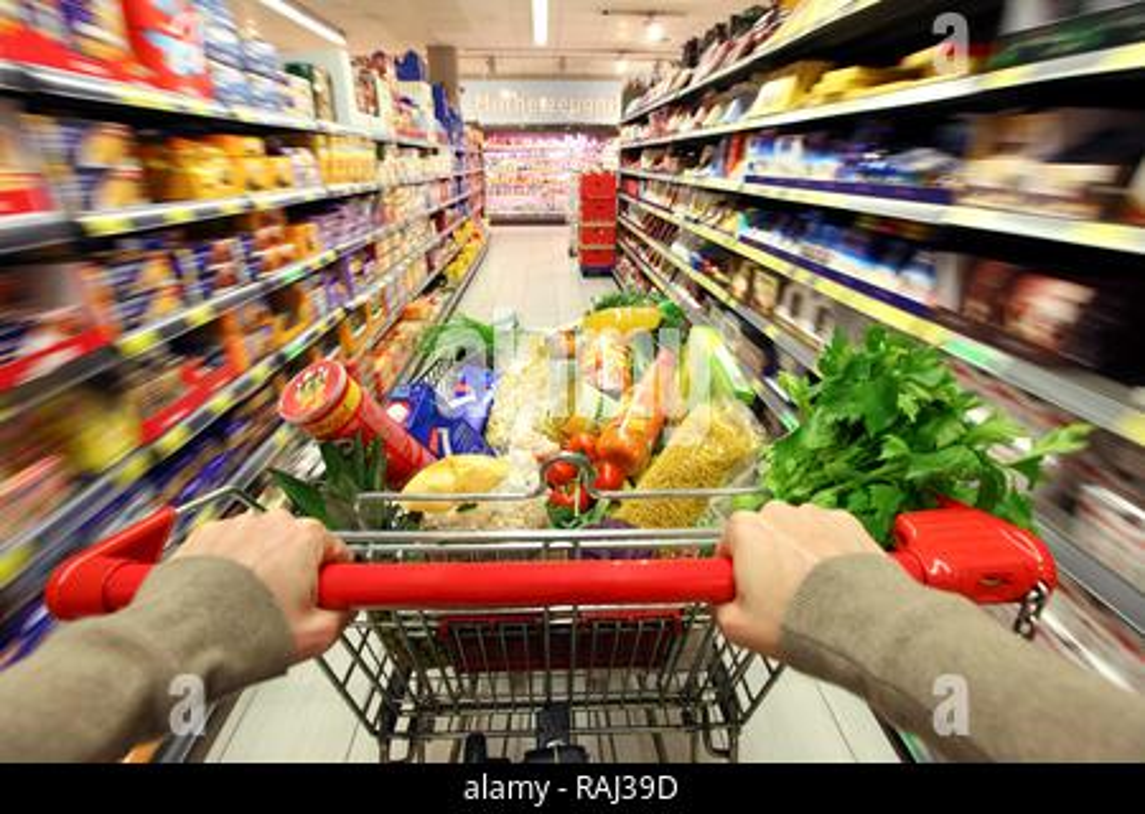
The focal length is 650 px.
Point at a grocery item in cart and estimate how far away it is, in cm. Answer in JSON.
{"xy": [349, 415], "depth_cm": 55.8}
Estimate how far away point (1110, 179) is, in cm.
49.8
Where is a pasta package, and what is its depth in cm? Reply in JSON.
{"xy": [695, 464], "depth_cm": 58.0}
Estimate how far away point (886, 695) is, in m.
0.29
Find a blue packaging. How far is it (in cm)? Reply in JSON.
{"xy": [433, 423], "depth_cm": 73.3}
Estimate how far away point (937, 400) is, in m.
0.41
